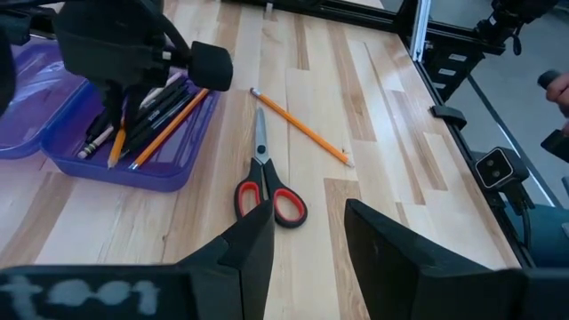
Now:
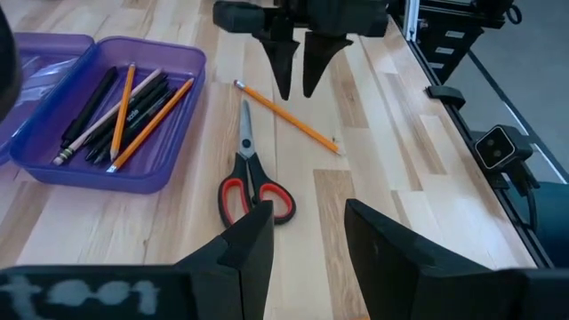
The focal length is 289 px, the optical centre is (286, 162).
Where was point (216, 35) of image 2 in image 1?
[233, 43]
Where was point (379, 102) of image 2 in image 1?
[386, 118]
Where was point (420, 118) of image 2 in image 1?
[423, 135]
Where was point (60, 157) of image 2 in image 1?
[85, 151]
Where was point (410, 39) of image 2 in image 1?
[416, 59]
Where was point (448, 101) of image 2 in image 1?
[450, 121]
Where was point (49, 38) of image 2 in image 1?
hidden
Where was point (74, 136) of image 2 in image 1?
[97, 132]
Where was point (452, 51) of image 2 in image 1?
[453, 72]
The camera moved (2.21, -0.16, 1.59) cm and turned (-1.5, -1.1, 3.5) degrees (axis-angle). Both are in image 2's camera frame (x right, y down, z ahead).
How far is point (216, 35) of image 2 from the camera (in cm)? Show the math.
In image 1: (233, 43)
Lens distortion: small
Without the rotation = (233, 43) rotated by (1.5, 1.1, -3.5) degrees = (231, 38)
Parallax in x = 231 - 216 = 15 px
Pixels from centre = 231 - 286 = -55 px
Depth = (focal length * move right - pixels from centre * move ahead) / parallax = (289 * 2.21 - (-55) * 1.59) / 15 = (638.69 - (-87.45)) / 15 = 726.14 / 15 = 48.4 cm
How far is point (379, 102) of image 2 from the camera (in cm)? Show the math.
In image 1: (386, 118)
Lens distortion: small
Without the rotation = (386, 118) rotated by (1.5, 1.1, -3.5) degrees = (390, 104)
Parallax in x = 390 - 379 = 11 px
Pixels from centre = 390 - 286 = 104 px
Depth = (focal length * move right - pixels from centre * move ahead) / parallax = (289 * 2.21 - 104 * 1.59) / 11 = (638.69 - 165.36) / 11 = 473.33 / 11 = 43.0 cm
